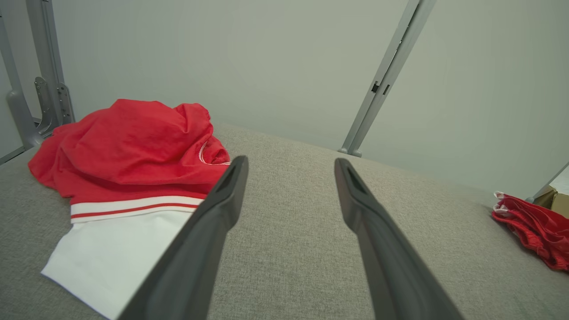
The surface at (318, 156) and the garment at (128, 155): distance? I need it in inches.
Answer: Close to 11.5 in.
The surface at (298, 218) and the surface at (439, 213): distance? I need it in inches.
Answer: Close to 10.0 in.
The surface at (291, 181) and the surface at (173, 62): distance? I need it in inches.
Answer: Close to 17.3 in.
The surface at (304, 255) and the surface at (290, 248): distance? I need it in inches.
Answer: Close to 0.6 in.
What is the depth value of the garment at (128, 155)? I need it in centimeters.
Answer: The camera is 21.7 cm from the garment at (128, 155).
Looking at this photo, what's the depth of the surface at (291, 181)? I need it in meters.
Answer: 0.312 m, roughly.
